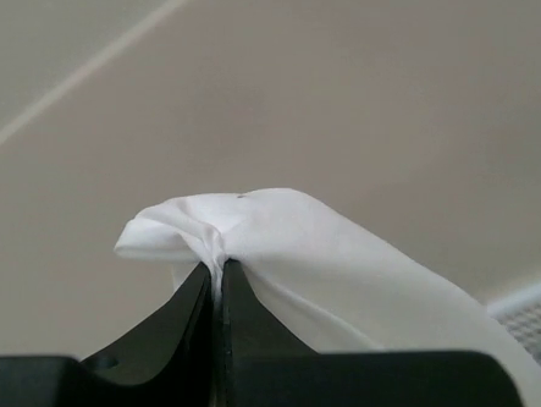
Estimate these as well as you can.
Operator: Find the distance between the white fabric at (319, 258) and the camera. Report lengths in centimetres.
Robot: 15.6
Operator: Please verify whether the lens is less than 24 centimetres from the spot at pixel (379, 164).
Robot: No.
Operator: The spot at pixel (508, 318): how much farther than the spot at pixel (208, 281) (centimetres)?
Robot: 40.3
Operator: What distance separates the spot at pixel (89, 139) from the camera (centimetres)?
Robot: 43.7
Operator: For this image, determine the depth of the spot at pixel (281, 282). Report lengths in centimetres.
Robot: 15.1
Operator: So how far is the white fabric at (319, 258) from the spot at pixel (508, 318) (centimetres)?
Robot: 45.2
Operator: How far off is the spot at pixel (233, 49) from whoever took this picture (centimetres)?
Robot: 40.4
